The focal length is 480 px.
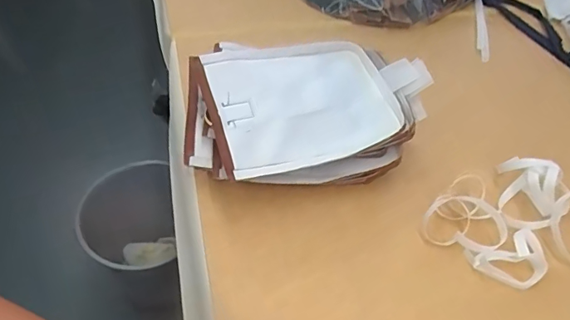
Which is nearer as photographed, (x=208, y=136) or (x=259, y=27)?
(x=208, y=136)

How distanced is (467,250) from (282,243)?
0.166m

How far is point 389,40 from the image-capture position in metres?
0.619

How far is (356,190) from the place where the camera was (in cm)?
45.8

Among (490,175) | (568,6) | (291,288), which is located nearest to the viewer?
(291,288)

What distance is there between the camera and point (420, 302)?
0.389 meters

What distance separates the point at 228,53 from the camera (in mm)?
440

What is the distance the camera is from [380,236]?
427mm

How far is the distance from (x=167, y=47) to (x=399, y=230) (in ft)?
1.197

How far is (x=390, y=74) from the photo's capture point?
0.472 metres

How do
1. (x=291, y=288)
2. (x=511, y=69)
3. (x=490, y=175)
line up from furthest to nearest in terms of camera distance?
1. (x=511, y=69)
2. (x=490, y=175)
3. (x=291, y=288)

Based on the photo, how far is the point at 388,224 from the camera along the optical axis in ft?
1.434

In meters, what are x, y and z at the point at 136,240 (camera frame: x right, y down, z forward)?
(-0.352, 0.191, 1.140)

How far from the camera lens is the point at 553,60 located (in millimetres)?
588

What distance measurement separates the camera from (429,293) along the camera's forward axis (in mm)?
395

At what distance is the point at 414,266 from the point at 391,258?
20mm

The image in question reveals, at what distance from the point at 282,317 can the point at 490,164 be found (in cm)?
27.4

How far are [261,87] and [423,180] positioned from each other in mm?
187

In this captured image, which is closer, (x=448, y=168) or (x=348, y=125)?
(x=348, y=125)

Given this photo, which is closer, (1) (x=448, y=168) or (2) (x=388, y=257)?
(2) (x=388, y=257)

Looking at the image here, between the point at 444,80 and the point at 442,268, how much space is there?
10.20 inches

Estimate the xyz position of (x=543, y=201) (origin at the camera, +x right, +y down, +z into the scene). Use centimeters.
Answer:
(24.0, 3.8, 43.7)

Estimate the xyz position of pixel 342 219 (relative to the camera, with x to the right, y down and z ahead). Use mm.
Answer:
(53, 54, 433)
